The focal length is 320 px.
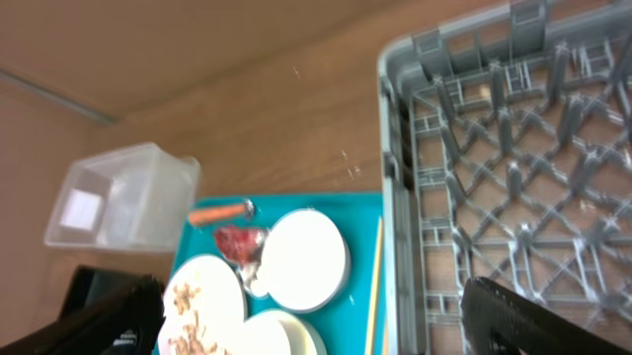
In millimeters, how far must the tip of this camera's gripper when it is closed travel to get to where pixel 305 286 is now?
316

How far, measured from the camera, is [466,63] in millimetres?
377

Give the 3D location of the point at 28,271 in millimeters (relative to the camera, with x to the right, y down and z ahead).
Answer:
(-740, 249, 824)

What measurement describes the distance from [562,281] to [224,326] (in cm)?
42.1

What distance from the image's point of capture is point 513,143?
1.156 ft

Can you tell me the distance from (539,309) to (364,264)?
1.121 feet

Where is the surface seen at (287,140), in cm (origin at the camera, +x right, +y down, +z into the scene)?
(-4.3, -6.0, 54.5)

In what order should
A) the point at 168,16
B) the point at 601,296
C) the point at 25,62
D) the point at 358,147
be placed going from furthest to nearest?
the point at 25,62
the point at 168,16
the point at 358,147
the point at 601,296

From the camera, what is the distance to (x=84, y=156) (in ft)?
3.15

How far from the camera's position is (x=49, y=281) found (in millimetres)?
823

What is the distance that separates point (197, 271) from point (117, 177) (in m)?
0.39

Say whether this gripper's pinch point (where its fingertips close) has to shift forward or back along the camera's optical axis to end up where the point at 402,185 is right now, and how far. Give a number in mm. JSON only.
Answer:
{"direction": "forward", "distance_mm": 243}

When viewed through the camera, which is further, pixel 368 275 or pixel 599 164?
pixel 368 275

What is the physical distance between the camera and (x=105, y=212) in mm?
756

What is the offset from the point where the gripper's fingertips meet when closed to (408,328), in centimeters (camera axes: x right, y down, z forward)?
(8.7, 10.4, 19.4)

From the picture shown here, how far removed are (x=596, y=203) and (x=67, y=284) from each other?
3.324 feet

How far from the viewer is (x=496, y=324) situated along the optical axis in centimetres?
7.9

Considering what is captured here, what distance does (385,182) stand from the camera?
31.4 cm

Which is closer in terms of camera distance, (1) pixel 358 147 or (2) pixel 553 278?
(2) pixel 553 278

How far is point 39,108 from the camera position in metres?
0.89

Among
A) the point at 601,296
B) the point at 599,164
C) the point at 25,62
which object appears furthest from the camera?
the point at 25,62

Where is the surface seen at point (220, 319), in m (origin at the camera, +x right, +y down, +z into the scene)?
(-0.139, 0.215, 0.479)

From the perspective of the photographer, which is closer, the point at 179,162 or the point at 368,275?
the point at 368,275

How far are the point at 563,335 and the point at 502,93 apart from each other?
0.36 m

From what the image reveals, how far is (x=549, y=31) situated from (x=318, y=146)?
0.31 metres

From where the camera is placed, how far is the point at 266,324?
349mm

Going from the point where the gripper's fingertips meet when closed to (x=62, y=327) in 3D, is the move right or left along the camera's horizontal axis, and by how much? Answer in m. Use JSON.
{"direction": "left", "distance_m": 0.049}
